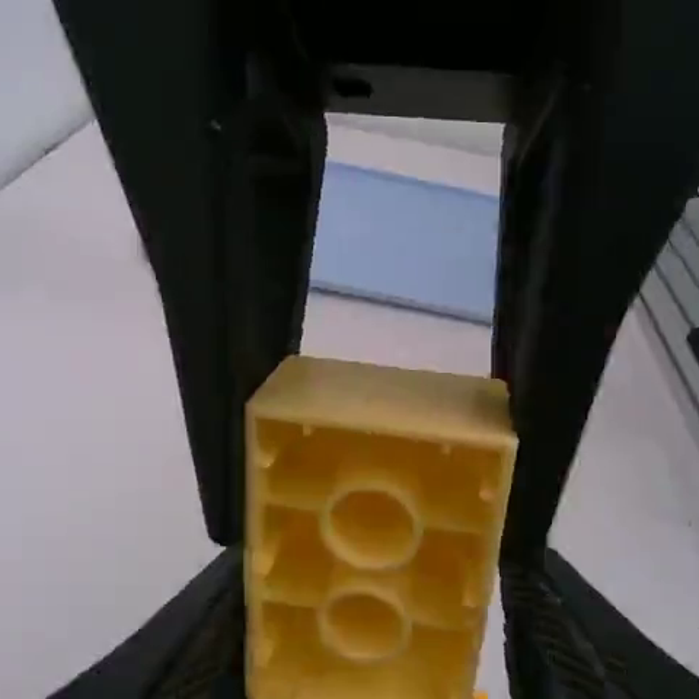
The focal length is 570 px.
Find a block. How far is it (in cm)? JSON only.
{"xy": [379, 466], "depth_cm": 7.0}
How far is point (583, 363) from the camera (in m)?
0.06
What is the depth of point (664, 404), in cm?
50.7
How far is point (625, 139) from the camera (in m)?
0.05
